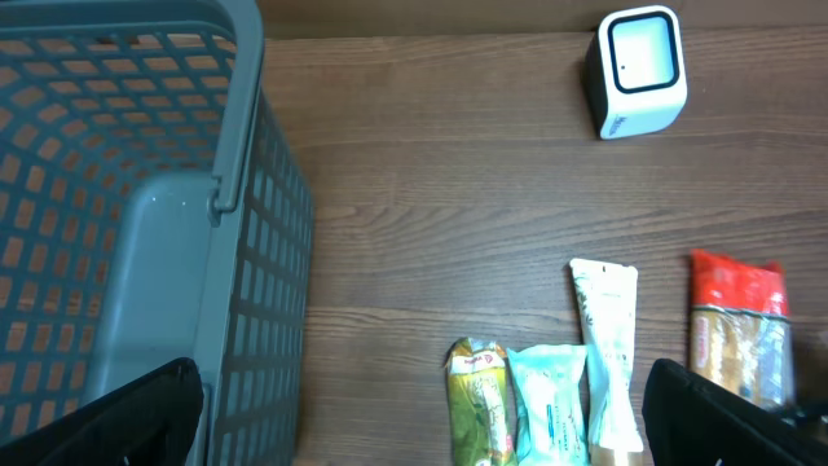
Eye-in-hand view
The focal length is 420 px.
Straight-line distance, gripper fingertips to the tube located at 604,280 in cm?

41.3

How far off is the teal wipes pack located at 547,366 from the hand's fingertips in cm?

37.4

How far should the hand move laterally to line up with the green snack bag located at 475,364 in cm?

right 5.9

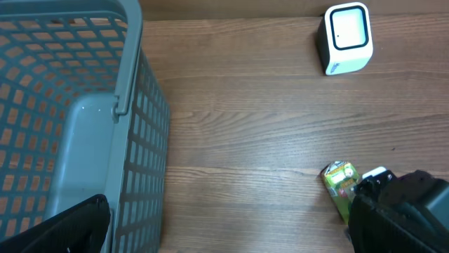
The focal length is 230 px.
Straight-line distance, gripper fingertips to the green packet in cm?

38.5

